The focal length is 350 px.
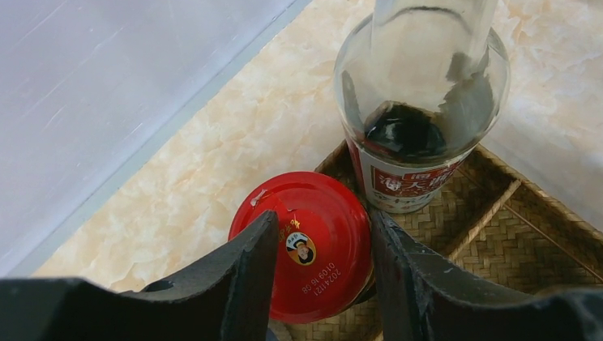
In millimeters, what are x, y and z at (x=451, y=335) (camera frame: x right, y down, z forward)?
(25, 27, 55)

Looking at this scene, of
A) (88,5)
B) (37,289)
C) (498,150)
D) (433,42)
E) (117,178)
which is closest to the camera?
(37,289)

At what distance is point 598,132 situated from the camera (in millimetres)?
266

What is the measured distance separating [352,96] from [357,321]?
0.644ft

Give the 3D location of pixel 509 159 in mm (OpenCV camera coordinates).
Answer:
(170, -9, 275)

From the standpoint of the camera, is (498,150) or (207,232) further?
(207,232)

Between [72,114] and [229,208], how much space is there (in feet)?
0.48

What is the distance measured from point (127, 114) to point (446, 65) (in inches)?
12.05

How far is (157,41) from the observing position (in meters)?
0.30

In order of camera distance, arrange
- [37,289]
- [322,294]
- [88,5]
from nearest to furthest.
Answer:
[37,289] < [322,294] < [88,5]

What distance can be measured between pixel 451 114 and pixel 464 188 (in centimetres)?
17.8

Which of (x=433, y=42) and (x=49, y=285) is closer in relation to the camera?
(x=49, y=285)

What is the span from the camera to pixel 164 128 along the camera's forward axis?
351 millimetres

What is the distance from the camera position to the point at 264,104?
333mm

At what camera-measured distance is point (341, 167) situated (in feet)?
0.87

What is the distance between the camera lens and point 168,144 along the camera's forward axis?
343mm

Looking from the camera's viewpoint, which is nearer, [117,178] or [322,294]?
[322,294]

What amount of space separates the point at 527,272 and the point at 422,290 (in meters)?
0.23

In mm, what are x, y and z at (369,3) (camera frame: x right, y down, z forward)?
(67, -164, 342)

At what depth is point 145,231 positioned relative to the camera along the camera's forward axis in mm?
322

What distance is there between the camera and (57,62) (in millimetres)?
263

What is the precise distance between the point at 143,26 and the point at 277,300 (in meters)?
0.25

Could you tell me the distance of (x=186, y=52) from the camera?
33.1cm
